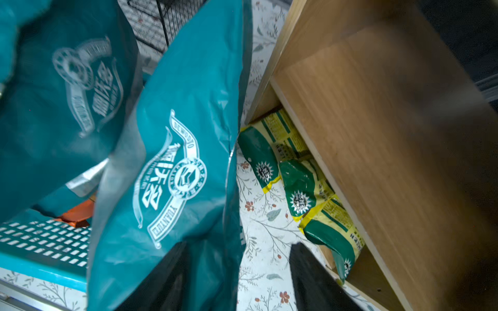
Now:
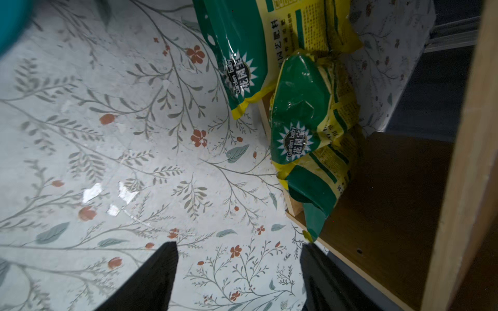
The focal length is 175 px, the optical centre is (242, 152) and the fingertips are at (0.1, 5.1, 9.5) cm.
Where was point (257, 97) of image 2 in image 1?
[276, 179]
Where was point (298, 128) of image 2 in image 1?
[299, 193]
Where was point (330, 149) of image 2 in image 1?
[339, 207]
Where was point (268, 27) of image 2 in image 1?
[275, 148]
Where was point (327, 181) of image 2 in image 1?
[338, 230]
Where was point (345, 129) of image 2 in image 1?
[333, 191]
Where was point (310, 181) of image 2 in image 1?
[324, 230]
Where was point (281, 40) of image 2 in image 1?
[283, 151]
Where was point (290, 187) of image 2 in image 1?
[306, 233]
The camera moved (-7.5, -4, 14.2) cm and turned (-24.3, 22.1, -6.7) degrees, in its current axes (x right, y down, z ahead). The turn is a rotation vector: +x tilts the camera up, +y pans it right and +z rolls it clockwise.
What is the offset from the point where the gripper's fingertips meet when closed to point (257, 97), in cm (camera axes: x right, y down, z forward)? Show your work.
In image 1: (276, 179)
Lens distortion: small
Corrected for the turn = (276, 179) rotated by (24.3, -22.1, 6.7) degrees = (208, 102)
Parallax in x = 208 − 257 = -49 px
Pixels from centre = 208 − 242 = -34 px
Depth = (focal length × move right − pixels from centre × move ahead) ÷ parallax = (175 × (-7.5) − (-34) × 14.2) ÷ (-49) = (-1312.5 − (-482.8)) ÷ (-49) = -829.7 ÷ (-49) = 16.9 cm
Right of the camera ≈ 1.5 cm
Down from the camera ≈ -5.0 cm
From the fingertips = (right, down, depth) − fingertips = (1.5, -5.0, 16.9) − (0.1, 5.1, 9.5) = (1.4, -10.1, 7.4) cm
Between the fingers? no
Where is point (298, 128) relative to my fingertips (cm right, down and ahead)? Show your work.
In image 1: (299, 193)
Lens distortion: small
Corrected for the turn = (299, 193) rotated by (24.3, -22.1, 6.7) degrees = (228, 119)
Parallax in x = 228 − 298 = -70 px
Pixels from centre = 228 − 242 = -14 px
Depth = (focal length × move right − pixels from centre × move ahead) ÷ parallax = (175 × (-7.5) − (-14) × 14.2) ÷ (-70) = (-1312.5 − (-198.8)) ÷ (-70) = -1113.7 ÷ (-70) = 15.9 cm
Right of the camera = (x − centre x) × depth ÷ focal length = (298 − 242) × 15.9 ÷ 175 = 5.1 cm
Down from the camera = (y − centre y) × depth ÷ focal length = (128 − 152) × 15.9 ÷ 175 = -2.2 cm
From the fingertips = (right, down, depth) − fingertips = (5.1, -2.2, 15.9) − (0.1, 5.1, 9.5) = (5.0, -7.3, 6.4) cm
Between the fingers? no
